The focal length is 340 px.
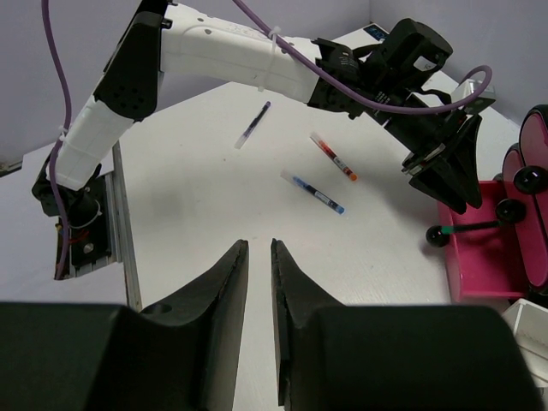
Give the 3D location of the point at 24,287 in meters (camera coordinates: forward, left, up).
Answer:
(0.582, 0.439, -0.135)

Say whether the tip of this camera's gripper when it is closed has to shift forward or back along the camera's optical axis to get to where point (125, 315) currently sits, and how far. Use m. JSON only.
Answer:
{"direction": "back", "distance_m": 0.115}

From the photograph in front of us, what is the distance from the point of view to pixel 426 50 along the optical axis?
14.80 inches

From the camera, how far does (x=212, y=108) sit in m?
0.778

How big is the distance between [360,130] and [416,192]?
174 mm

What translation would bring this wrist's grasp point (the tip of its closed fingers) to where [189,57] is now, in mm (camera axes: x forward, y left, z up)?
(213, 86, 183)

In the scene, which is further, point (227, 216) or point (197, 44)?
point (227, 216)

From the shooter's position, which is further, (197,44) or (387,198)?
(387,198)

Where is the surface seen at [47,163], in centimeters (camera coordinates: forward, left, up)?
(51.7, 35.3, 7.4)

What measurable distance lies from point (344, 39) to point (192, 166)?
1.662 ft

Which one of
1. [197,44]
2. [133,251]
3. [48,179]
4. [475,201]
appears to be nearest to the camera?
[197,44]

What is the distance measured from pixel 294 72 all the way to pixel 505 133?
420mm

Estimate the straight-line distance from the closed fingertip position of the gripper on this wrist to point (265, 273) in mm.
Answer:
371

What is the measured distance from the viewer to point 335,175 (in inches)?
23.32

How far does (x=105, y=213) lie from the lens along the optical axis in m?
0.637

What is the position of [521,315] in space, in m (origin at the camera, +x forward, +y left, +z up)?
(0.356, -0.266, -0.113)

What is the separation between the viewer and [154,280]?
1.780 feet

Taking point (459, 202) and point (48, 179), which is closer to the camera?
point (459, 202)

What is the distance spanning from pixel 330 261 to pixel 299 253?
0.166ft

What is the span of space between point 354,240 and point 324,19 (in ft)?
2.066

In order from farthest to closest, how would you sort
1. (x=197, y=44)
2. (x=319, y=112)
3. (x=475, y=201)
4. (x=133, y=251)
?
1. (x=319, y=112)
2. (x=133, y=251)
3. (x=475, y=201)
4. (x=197, y=44)

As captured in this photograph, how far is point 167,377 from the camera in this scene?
4.8 cm

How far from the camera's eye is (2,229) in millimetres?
679

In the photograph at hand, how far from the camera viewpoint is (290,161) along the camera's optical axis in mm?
633

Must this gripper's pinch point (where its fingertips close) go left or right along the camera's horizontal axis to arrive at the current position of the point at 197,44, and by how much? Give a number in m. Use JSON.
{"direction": "left", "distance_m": 0.075}

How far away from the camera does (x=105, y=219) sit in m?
0.627

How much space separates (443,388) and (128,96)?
41.9cm
